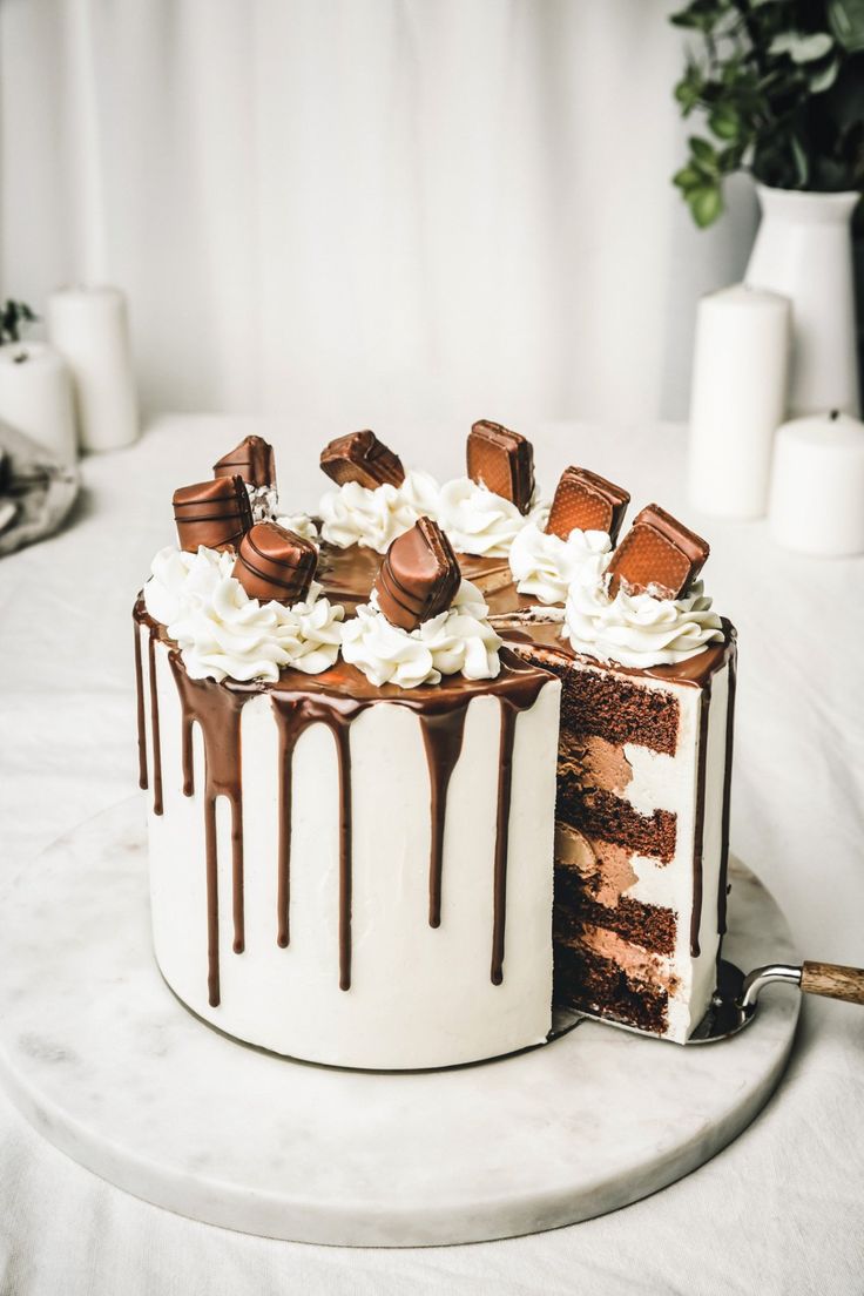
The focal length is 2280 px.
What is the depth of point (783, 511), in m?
1.200
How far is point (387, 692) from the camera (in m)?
0.688
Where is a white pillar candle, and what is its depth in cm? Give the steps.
Position in the image: (736, 398)
Edges: (726, 514), (749, 289)
Span in the image = sqrt((749 - 726)^2 + (514 - 289)^2) = 226 px
Actual span ≈ 12.3 cm
Distance = focal length * actual span / span in the image = 2280 * 12.3 / 226 = 124.1 cm
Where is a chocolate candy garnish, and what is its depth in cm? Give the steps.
Position in the image: (417, 575)
Edges: (402, 627), (436, 522)
Span in the image = sqrt((436 - 402)^2 + (627 - 522)^2) = 110 px
Actual span ≈ 3.4 cm
Distance = focal length * actual span / span in the image = 2280 * 3.4 / 110 = 70.5 cm
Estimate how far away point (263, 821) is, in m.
0.707
